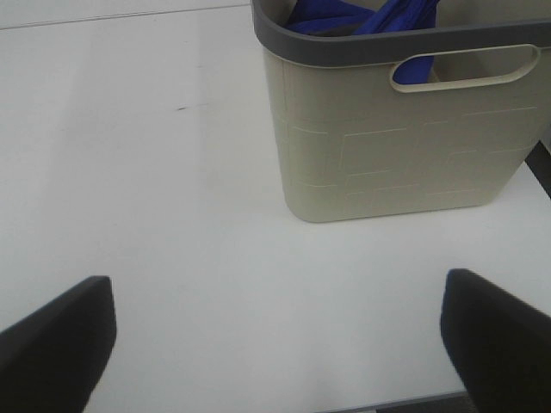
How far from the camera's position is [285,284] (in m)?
0.389

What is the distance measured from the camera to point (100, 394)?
1.108 ft

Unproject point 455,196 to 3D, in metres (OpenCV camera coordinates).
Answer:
(0.169, 0.005, 0.406)

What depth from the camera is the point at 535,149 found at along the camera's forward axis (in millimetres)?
476

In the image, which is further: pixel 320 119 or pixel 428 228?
pixel 428 228

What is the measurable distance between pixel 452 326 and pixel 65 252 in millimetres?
395

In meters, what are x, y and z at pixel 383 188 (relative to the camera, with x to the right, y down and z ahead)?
(0.095, -0.003, 0.382)

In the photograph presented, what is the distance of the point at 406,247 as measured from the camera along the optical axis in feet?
1.335

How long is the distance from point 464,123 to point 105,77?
0.478 meters

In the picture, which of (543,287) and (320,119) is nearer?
(320,119)

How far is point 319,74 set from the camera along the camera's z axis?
26.8cm

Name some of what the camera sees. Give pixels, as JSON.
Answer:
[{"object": "crumpled blue cloth", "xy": [362, 15]}]

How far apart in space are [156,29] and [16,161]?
0.294 m

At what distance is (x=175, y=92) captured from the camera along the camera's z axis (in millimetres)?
568

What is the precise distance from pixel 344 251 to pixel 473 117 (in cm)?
16.5

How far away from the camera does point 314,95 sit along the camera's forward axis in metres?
0.284

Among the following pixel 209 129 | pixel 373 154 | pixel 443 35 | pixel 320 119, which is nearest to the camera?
pixel 443 35

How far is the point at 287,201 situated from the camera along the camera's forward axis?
42.8 cm
